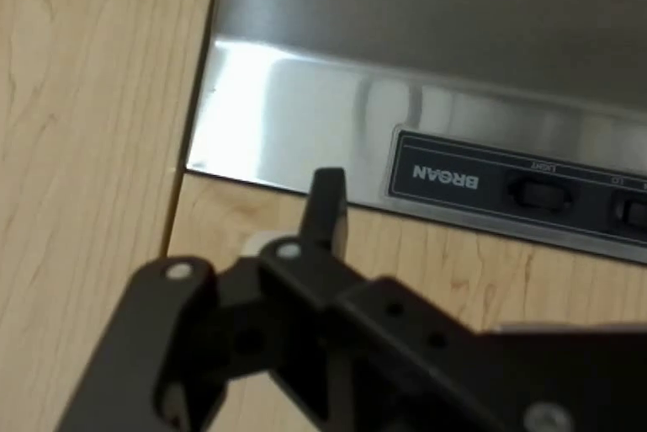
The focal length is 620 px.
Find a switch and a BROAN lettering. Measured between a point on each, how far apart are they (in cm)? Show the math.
Switch: pixel (535, 194), depth ≈ 26.6 cm
BROAN lettering: pixel (426, 173), depth ≈ 27.5 cm
Offset in the image plane ≈ 4.7 cm
Depth offset = 27.5 - 26.6 = 0.9 cm
Total distance = sqrt(offset in the image plane^2 + depth offset^2) = sqrt(4.7^2 + 0.9^2) = 4.8 cm
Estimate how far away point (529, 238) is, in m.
0.270
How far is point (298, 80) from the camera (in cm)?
28.4
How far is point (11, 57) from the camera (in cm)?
30.7
